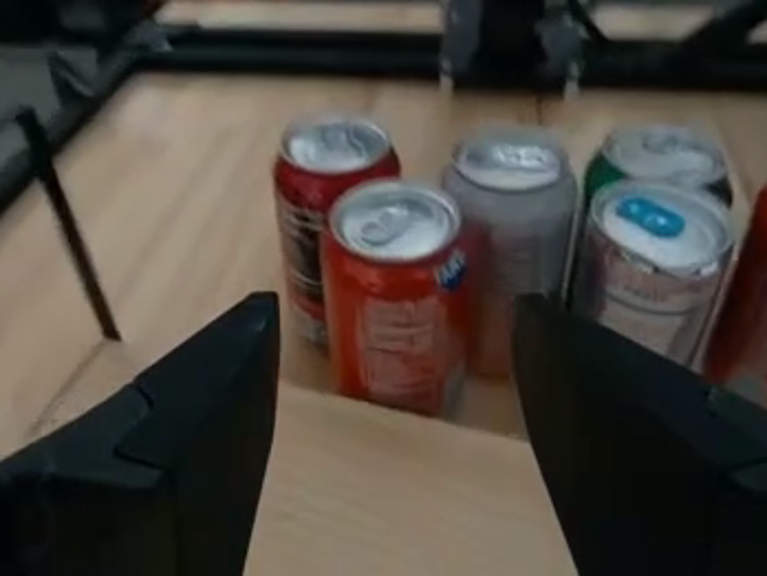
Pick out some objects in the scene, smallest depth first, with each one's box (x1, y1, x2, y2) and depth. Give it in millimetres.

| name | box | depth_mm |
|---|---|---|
| silver soda can | [573, 181, 734, 366] | 260 |
| red soda can | [324, 181, 476, 415] | 288 |
| silver soda can | [443, 126, 577, 377] | 321 |
| green soda can | [582, 124, 732, 207] | 325 |
| red soda can | [273, 117, 401, 344] | 347 |

